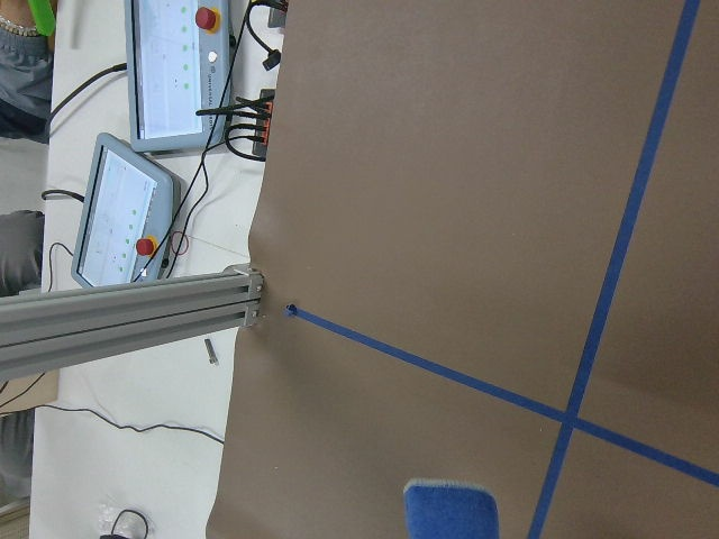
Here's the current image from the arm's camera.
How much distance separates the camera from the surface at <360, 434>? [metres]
It's 0.583 m away.
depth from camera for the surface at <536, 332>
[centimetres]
Roughly 47.0 cm.
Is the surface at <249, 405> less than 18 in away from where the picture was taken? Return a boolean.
False
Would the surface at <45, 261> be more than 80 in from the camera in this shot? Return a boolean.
False
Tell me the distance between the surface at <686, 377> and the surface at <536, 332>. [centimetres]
11.9 cm or so.
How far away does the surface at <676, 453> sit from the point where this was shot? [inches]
Close to 16.4 in.
